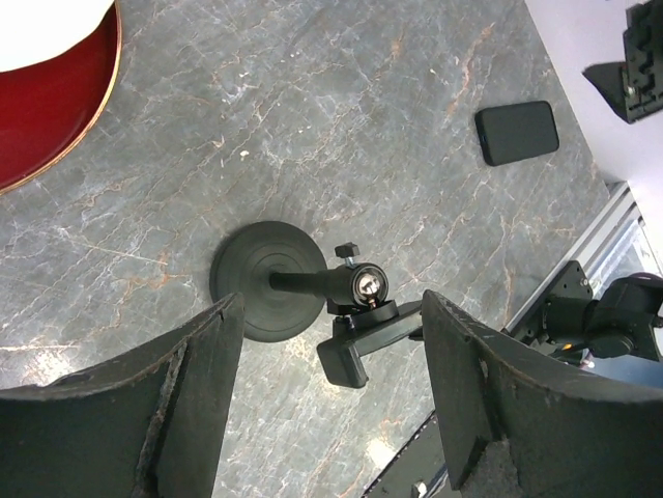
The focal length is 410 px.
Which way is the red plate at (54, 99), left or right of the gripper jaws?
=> Left
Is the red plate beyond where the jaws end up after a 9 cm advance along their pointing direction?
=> Yes
